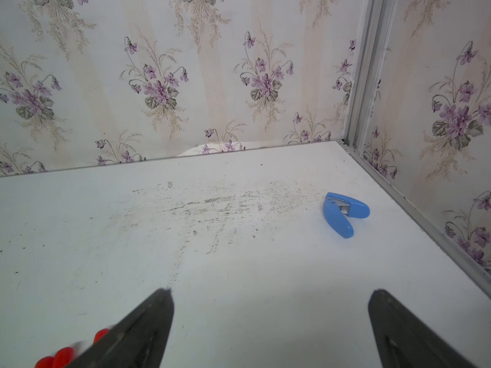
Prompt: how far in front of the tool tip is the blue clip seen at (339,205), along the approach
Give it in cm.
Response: Around 17.8 centimeters forward.

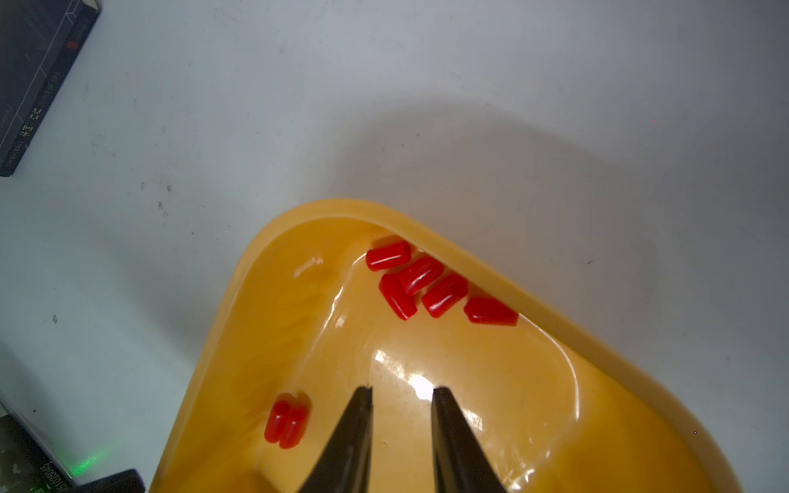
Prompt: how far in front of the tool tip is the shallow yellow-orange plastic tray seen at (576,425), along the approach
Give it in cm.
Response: Around 1.6 centimeters forward.

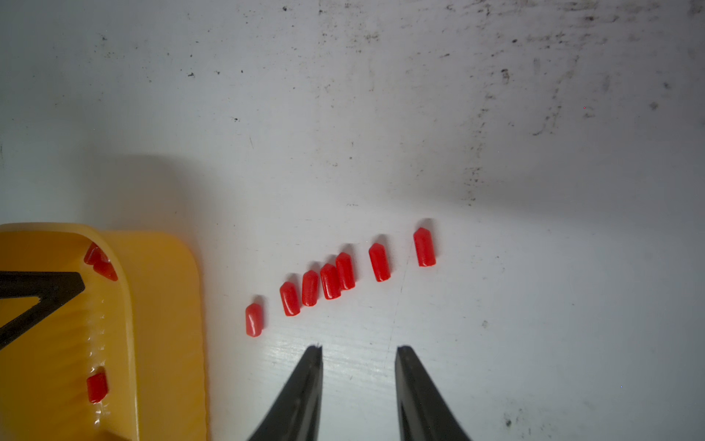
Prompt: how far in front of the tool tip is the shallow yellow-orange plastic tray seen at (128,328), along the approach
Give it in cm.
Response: Around 4.4 centimeters forward.

